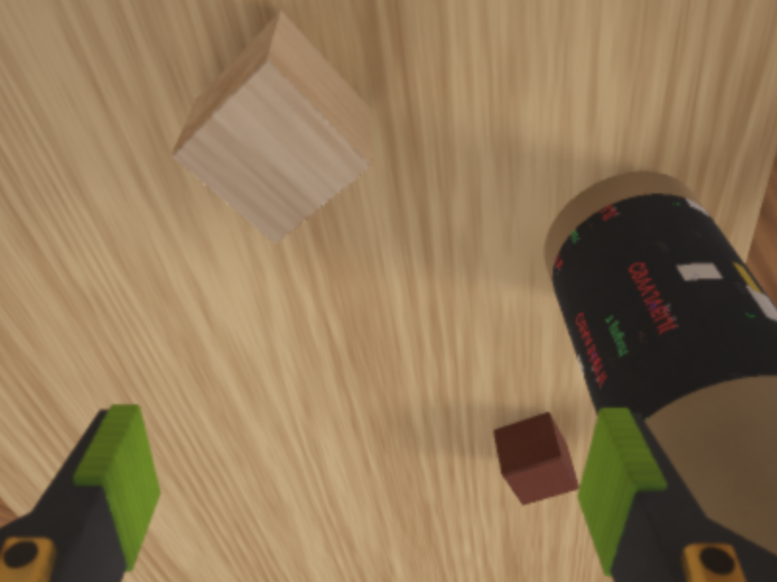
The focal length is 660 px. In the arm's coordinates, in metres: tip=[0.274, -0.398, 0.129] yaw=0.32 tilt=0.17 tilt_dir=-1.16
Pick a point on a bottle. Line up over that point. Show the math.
Bottle: pixel (716, 374)
Where the gripper would land: (366, 154)
Error right in the image ≈ 0.083 m
Error up in the image ≈ -0.008 m
Image right, in the arm's axes = (cos(yaw), sin(yaw)) = (cos(0.32), sin(0.32)) = (0.949, 0.315)
Image up, in the arm's axes = (-sin(yaw), cos(yaw)) = (-0.315, 0.949)
Move = error right · image right + error up · image up = 0.083 · (0.949, 0.315) + (-0.008) · (-0.315, 0.949) = (0.081, 0.019) m
Target = tip + move = (0.274, -0.398) + (0.081, 0.019) = (0.355, -0.379) m
Length of the move = √(0.081² + 0.019²) = 0.083 m
Lined up already (within 0.02 m)? 0.083 ≥ 0.02, so no
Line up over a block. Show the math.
Block: pixel (277, 132)
Where the gripper would land: (366, 154)
Error right in the image ≈ -0.024 m
Error up in the image ≈ 0.026 m
Image right, in the arm's axes = (cos(yaw), sin(yaw)) = (cos(0.32), sin(0.32)) = (0.949, 0.315)
Image up, in the arm's axes = (-sin(yaw), cos(yaw)) = (-0.315, 0.949)
Move = error right · image right + error up · image up = -0.024 · (0.949, 0.315) + 0.026 · (-0.315, 0.949) = (-0.031, 0.017) m
Target = tip + move = (0.274, -0.398) + (-0.031, 0.017) = (0.243, -0.381) m
Length of the move = √((-0.031)² + 0.017²) = 0.035 m
Lined up already (within 0.02 m)? 0.035 ≥ 0.02, so no
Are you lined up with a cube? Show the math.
Cube: pixel (536, 459)
Where the gripper would land: (366, 154)
Error right in the image ≈ 0.076 m
Error up in the image ≈ -0.133 m
Image right, in the arm's axes = (cos(yaw), sin(yaw)) = (cos(0.32), sin(0.32)) = (0.949, 0.315)
Image up, in the arm's axes = (-sin(yaw), cos(yaw)) = (-0.315, 0.949)
Move = error right · image right + error up · image up = 0.076 · (0.949, 0.315) + (-0.133) · (-0.315, 0.949) = (0.114, -0.102) m
Target = tip + move = (0.274, -0.398) + (0.114, -0.102) = (0.388, -0.500) m
Length of the move = √(0.114² + (-0.102)²) = 0.153 m
Lined up (within 0.02 m)? 0.153 ≥ 0.02, so no
